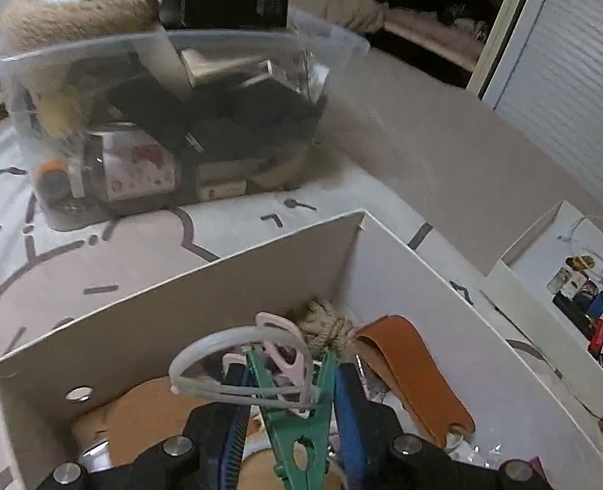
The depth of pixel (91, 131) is 11.8 in.
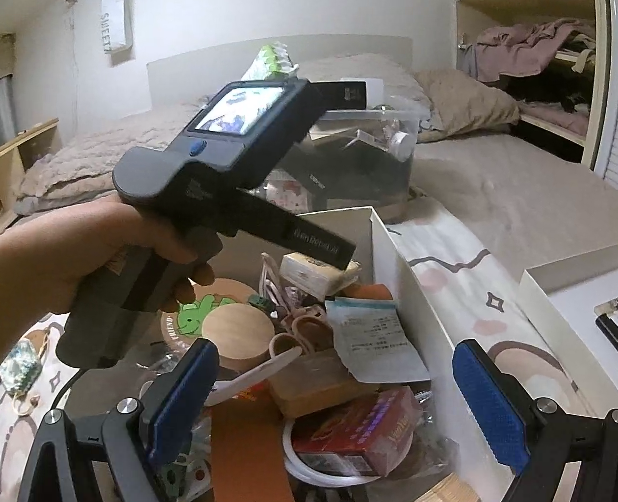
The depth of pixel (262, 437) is 6.4 in.
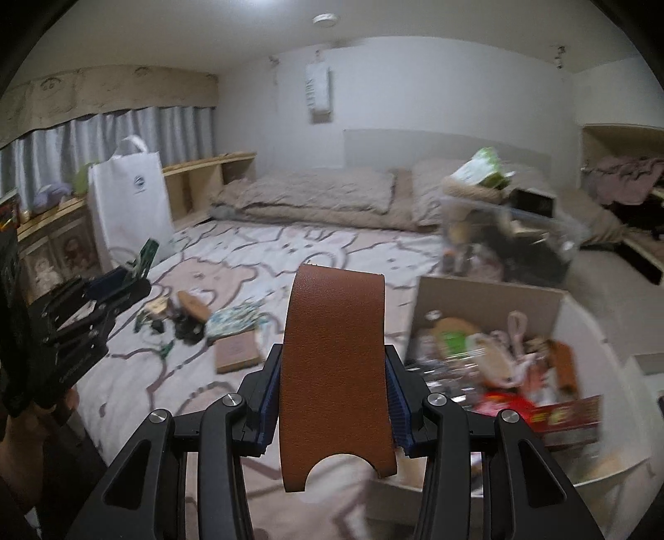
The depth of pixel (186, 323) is 16.0 in.
